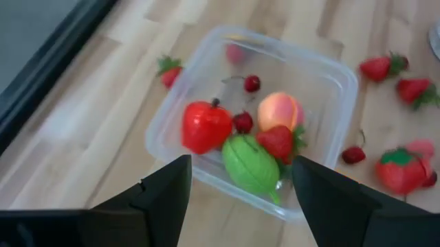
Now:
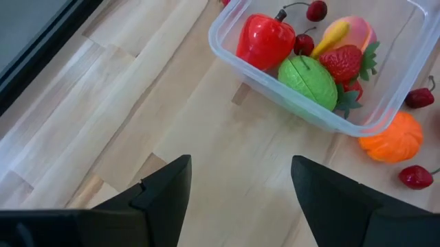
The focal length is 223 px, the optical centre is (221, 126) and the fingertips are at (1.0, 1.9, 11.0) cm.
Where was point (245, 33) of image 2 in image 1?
[185, 122]
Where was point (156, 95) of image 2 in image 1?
[108, 186]
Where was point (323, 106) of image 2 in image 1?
[263, 196]
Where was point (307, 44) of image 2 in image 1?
[245, 123]
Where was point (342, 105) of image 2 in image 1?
[286, 174]
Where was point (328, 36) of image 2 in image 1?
[261, 116]
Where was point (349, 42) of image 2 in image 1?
[279, 121]
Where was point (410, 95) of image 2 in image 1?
[345, 154]
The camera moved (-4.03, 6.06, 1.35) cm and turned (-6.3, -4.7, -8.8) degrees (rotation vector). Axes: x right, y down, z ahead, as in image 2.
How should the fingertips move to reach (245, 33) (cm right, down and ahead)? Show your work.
Match in image 1: (185, 122)
Lens distortion: small
With the camera's turn undone = (185, 122) rotated by (6.3, 4.7, 8.8) degrees = (206, 93)
Shift in y = 93 - 33 = 60 px
Pixels from centre = 93 - 126 = -33 px
Depth = (focal length * move down - pixels from centre * move ahead) / shift = (223 * 6.06 - (-33) * 1.35) / 60 = (1351.38 - (-44.55)) / 60 = 1395.93 / 60 = 23.3 cm
Right of the camera = (x - centre x) * depth / focal length = (245 - 221) * 23.3 / 223 = 2.5 cm
Down from the camera = (y - centre y) * depth / focal length = (33 - 126) * 23.3 / 223 = -9.7 cm
From the fingertips = (right, down, depth) - fingertips = (2.5, -9.7, 23.3) - (1.0, 1.9, 11.0) = (1.5, -11.6, 12.3) cm
Would the fingertips close on that exact spot? no
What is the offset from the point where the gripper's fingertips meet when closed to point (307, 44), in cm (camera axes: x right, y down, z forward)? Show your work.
Match in image 1: (245, 123)
Lens distortion: small
With the camera's turn undone = (245, 123) rotated by (6.3, 4.7, 8.8) degrees = (266, 103)
Shift in y = 103 - 44 = 59 px
Pixels from centre = 103 - 126 = -23 px
Depth = (focal length * move down - pixels from centre * move ahead) / shift = (223 * 6.06 - (-23) * 1.35) / 59 = (1351.38 - (-31.05)) / 59 = 1382.43 / 59 = 23.4 cm
Right of the camera = (x - centre x) * depth / focal length = (307 - 221) * 23.4 / 223 = 9.0 cm
Down from the camera = (y - centre y) * depth / focal length = (44 - 126) * 23.4 / 223 = -8.6 cm
From the fingertips = (right, down, depth) - fingertips = (9.0, -8.6, 23.4) - (1.0, 1.9, 11.0) = (8.0, -10.5, 12.4) cm
Would the fingertips close on that exact spot? no
